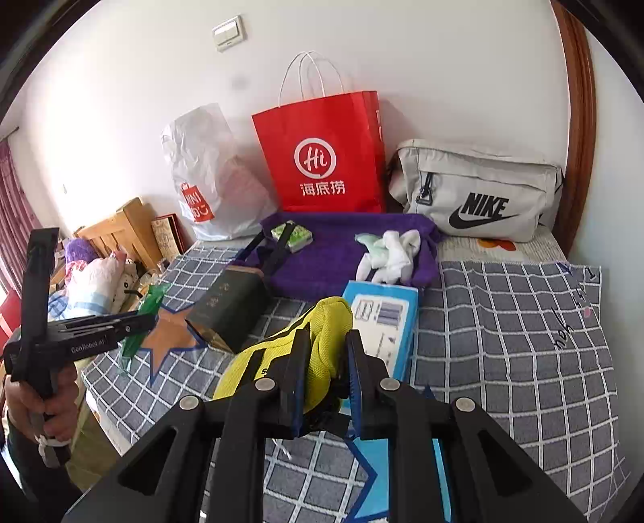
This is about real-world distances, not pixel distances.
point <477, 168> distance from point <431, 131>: 15.4 cm
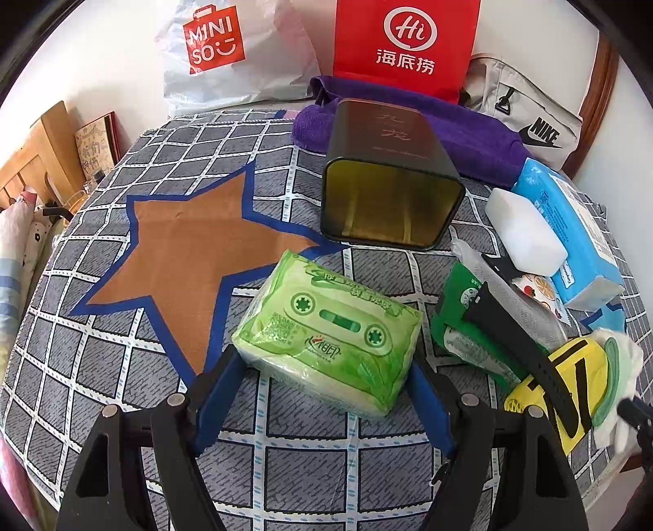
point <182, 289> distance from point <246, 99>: 31.2 cm
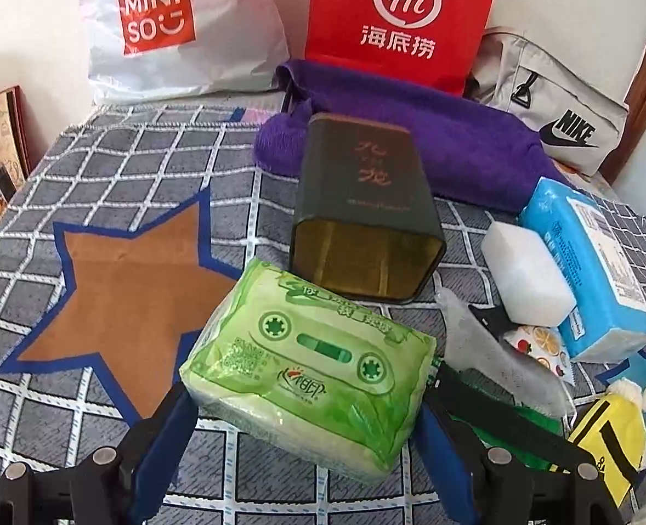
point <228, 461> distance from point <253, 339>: 8.0 cm
